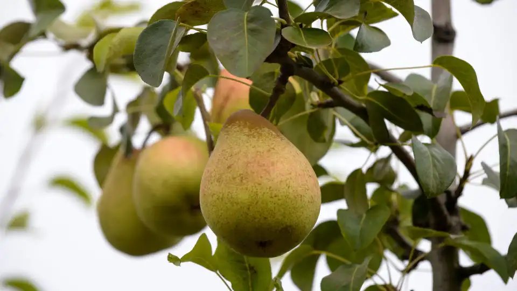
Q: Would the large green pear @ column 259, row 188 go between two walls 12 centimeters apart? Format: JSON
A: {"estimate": true}
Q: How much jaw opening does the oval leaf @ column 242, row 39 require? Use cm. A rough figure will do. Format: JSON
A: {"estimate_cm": 4}
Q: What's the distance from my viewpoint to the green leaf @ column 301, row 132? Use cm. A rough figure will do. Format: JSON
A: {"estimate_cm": 72}
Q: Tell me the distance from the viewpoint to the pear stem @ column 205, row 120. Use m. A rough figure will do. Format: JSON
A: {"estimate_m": 0.71}
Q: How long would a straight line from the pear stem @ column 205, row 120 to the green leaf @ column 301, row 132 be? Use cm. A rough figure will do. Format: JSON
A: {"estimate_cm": 7}
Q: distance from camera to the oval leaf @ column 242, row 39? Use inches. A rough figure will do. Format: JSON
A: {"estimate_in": 21}
